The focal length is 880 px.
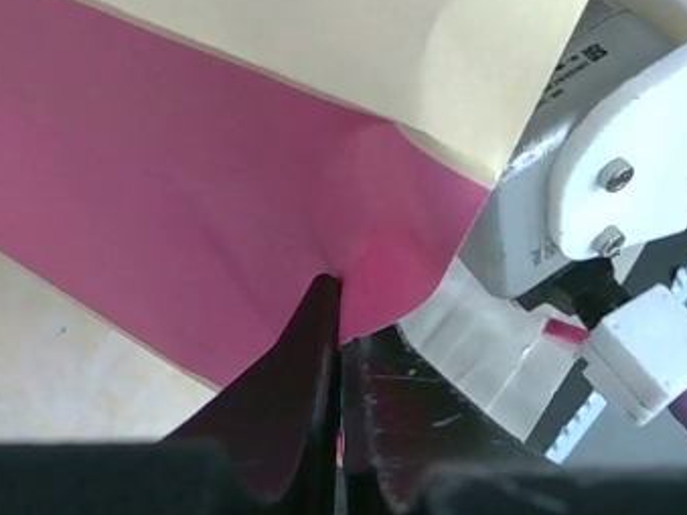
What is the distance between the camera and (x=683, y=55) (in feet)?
0.460

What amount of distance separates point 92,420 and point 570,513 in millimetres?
325

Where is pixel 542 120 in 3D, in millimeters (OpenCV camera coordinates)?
(32, -22, 141)

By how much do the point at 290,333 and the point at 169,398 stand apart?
0.250 m

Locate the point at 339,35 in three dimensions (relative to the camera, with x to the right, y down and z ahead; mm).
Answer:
(0, -25, 97)

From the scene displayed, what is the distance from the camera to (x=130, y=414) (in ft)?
1.131

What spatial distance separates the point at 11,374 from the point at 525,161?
0.242m

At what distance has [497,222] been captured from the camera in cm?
14.1

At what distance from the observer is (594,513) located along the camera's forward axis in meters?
0.033

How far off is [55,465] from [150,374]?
12.80 inches

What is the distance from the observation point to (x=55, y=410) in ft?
1.078

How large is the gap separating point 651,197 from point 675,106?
18 mm

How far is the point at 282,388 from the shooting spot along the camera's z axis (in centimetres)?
9.6

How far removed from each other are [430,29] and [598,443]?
431 millimetres

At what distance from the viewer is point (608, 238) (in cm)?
15.0

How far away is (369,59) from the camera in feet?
0.312

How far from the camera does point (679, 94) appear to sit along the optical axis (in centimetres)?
14.2

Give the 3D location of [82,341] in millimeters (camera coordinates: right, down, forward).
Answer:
(-99, 31, 335)
